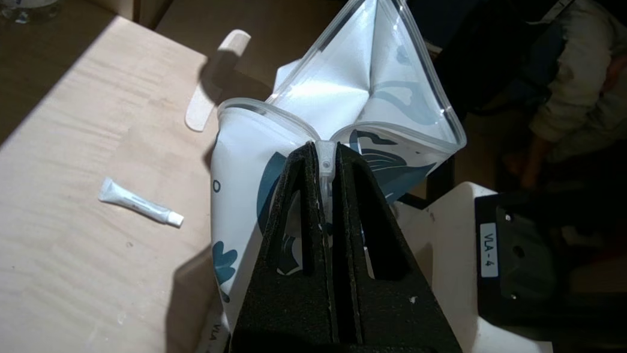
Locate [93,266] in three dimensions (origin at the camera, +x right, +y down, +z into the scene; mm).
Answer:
(-168, 69, 290)

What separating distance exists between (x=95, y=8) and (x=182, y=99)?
144 millimetres

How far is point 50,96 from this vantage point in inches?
13.38

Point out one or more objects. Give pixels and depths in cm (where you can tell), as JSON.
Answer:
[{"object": "table", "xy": [26, 262], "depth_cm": 27.4}, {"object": "printed bag", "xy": [362, 86]}, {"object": "small white tube", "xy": [140, 202], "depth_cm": 31.9}]

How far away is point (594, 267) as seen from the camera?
4.745 feet

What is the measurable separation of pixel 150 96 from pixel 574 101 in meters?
1.498

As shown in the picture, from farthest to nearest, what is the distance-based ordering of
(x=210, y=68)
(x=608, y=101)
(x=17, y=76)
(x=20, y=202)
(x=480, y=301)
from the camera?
(x=608, y=101)
(x=210, y=68)
(x=17, y=76)
(x=20, y=202)
(x=480, y=301)

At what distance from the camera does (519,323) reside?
0.239 meters

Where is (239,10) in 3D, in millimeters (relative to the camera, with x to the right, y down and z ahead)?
(-312, -697, 1617)

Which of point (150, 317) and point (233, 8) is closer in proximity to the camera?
point (150, 317)

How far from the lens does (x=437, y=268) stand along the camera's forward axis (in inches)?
12.15

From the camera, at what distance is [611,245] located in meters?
1.709

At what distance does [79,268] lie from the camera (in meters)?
0.286

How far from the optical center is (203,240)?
337 millimetres

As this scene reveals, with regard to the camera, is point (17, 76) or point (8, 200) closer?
point (8, 200)

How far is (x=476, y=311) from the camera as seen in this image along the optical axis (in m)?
0.252

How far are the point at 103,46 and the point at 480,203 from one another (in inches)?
15.10

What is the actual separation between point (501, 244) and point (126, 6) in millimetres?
419
